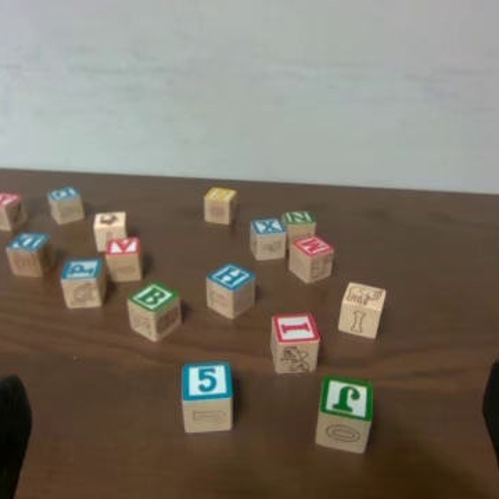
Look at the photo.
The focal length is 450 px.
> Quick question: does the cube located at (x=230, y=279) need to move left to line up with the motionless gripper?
No
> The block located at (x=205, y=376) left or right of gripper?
Left
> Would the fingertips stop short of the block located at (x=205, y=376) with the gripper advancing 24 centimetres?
No
